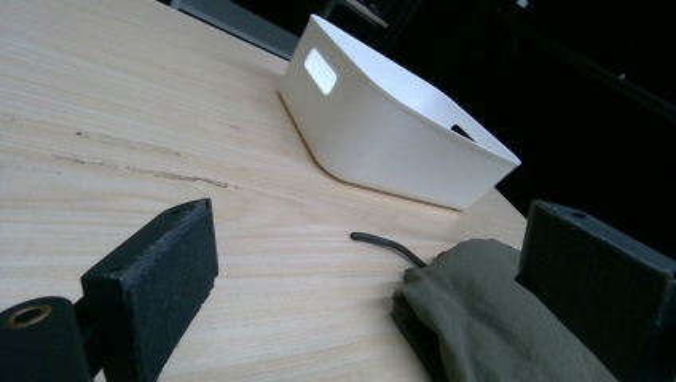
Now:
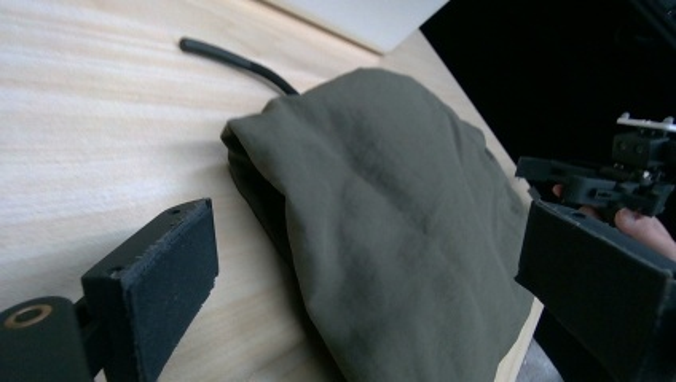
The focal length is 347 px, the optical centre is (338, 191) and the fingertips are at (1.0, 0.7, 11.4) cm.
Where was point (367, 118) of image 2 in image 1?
[475, 280]
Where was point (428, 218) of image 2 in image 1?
[530, 350]
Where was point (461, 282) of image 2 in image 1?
out of view
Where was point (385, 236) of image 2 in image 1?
[502, 362]
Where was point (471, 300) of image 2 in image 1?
out of view
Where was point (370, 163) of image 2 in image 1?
[482, 310]
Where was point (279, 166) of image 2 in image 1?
[434, 316]
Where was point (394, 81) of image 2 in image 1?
[486, 247]
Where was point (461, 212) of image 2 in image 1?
[555, 346]
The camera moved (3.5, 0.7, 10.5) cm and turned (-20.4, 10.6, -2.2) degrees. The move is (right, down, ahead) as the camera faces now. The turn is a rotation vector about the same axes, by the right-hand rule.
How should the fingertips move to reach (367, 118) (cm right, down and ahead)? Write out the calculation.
Match in image 1: (475, 280)
Lens distortion: small
Corrected for the turn = (475, 280) rotated by (20.4, -10.6, 2.2) degrees = (401, 156)
Disparity in y = 156 - 118 = 38 px
Pixels from centre = 156 - 191 = -35 px
Depth = (focal length × move down - pixels from centre × move ahead) / disparity = (347 × 0.7 - (-35) × 10.5) / 38 = (242.9 - (-367.5)) / 38 = 610.4 / 38 = 16.1 cm
Right of the camera = (x - centre x) × depth / focal length = (367 - 338) × 16.1 / 347 = 1.3 cm
Down from the camera = (y - centre y) × depth / focal length = (118 - 191) × 16.1 / 347 = -3.4 cm
Offset = (right, down, depth) - fingertips = (1.3, -3.4, 16.1) - (1.0, 0.7, 11.4) = (0.3, -4.1, 4.7) cm
Would the fingertips close on that exact spot? no
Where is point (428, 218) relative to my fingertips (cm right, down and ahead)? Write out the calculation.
Match in image 1: (530, 350)
Lens distortion: small
Corrected for the turn = (530, 350) rotated by (20.4, -10.6, 2.2) degrees = (437, 215)
Disparity in x = 437 - 428 = 9 px, too small to triangulate
Depth by eye ≈ 15.3 cm
Right of the camera = (x - centre x) × depth / focal length = (428 - 338) × 15.3 / 347 = 4.0 cm
Down from the camera = (y - centre y) × depth / focal length = (218 - 191) × 15.3 / 347 = 1.2 cm
Offset = (right, down, depth) - fingertips = (4.0, 1.2, 15.3) - (1.0, 0.7, 11.4) = (3.0, 0.5, 3.9) cm
Would the fingertips close on that exact spot? no
